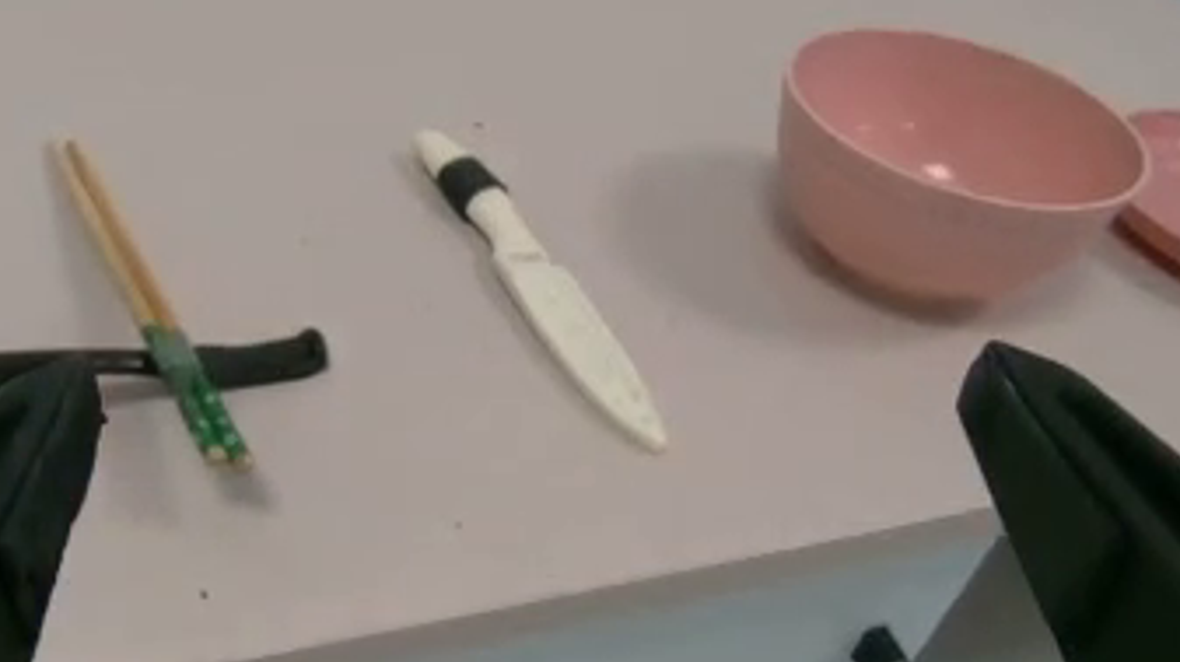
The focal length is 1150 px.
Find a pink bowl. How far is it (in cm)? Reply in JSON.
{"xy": [919, 127], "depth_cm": 53.3}
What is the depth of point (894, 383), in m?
0.448
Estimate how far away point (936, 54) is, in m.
0.526
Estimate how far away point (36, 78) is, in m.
0.552
